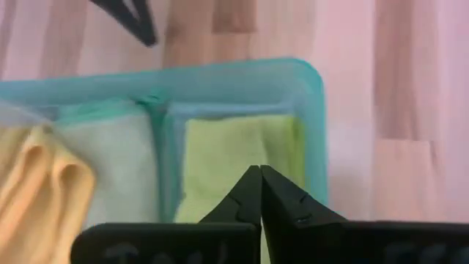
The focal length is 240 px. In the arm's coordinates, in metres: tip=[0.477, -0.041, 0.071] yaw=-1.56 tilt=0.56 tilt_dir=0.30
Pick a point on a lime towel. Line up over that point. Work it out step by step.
Lime towel: pixel (238, 161)
Going straight down, the gripper lands at: (266, 174)
Offset right in the image ≈ -0.018 m
Offset up in the image ≈ 0.008 m
Image right, in the arm's axes = (cos(yaw), sin(yaw)) = (cos(-1.56), sin(-1.56)) = (0.011, -1.000)
Image up, in the arm's axes = (-sin(yaw), cos(yaw)) = (1.000, 0.011)
Move = offset right × image right + offset up × image up = -0.018 × (0.011, -1.000) + 0.008 × (1.000, 0.011) = (0.008, 0.018) m
Target = tip + move = (0.477, -0.041) + (0.008, 0.018) = (0.485, -0.023) m
Length of the move = √(0.008² + 0.018²) = 0.01970 m
Lined up already (within 0.02 m)? 0.01970 < 0.02, so yes
